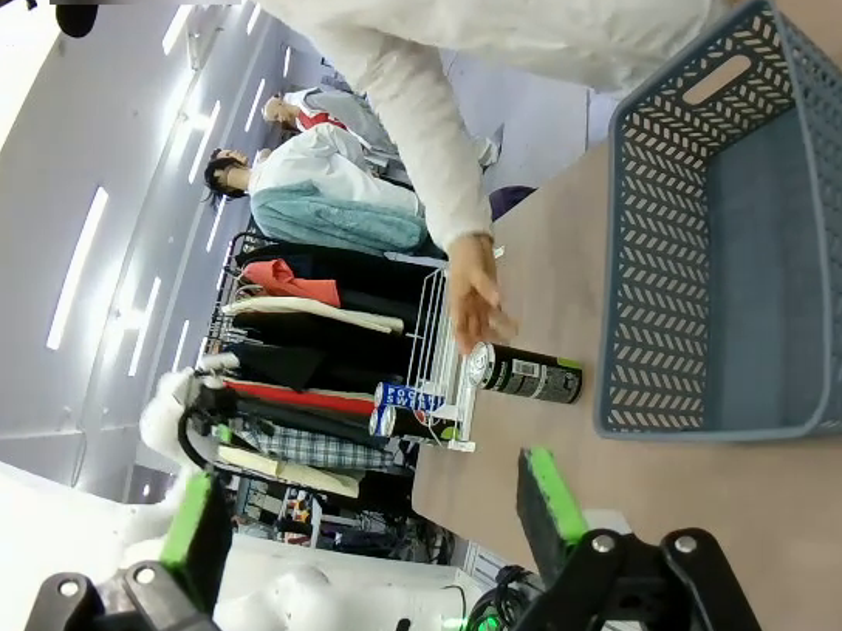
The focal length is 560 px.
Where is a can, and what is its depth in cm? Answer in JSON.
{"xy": [502, 368], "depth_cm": 63.9}
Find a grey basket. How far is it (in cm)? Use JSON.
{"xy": [743, 320], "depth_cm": 42.2}
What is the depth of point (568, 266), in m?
0.781
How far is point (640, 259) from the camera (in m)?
0.443
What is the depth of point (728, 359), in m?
0.429
